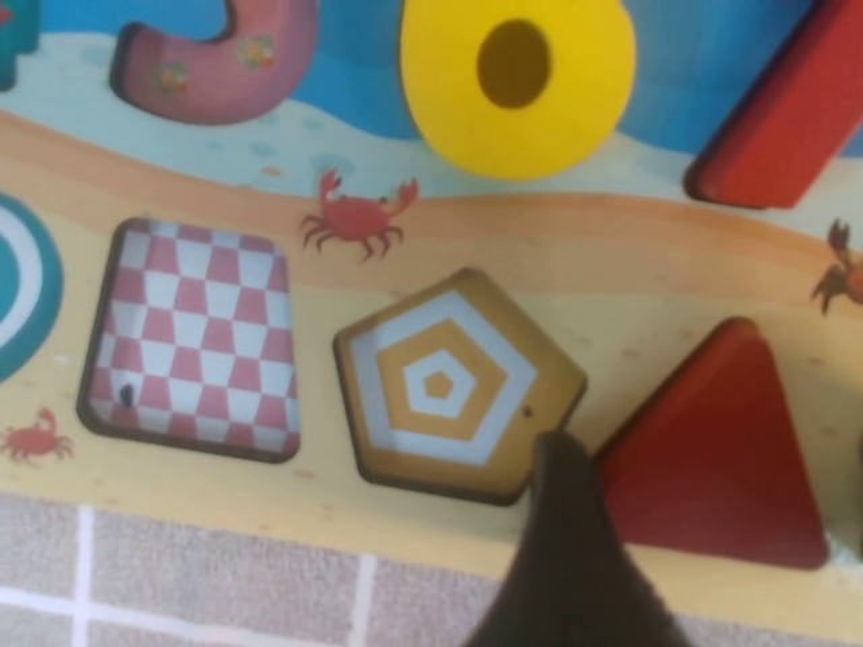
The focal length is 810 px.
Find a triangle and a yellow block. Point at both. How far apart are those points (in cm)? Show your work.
Triangle: pixel (705, 477), depth ~ 11.9 cm
Yellow block: pixel (519, 84), depth ~ 10.8 cm
Offset in the image plane ~ 6.1 cm
Depth offset = 11.9 - 10.8 = 1.1 cm
Distance = sqrt(offset in the image plane**2 + depth offset**2) = sqrt(6.1**2 + 1.1**2) = 6.2 cm
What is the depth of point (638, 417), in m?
0.119
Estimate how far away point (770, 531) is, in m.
0.121
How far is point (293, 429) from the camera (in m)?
0.127
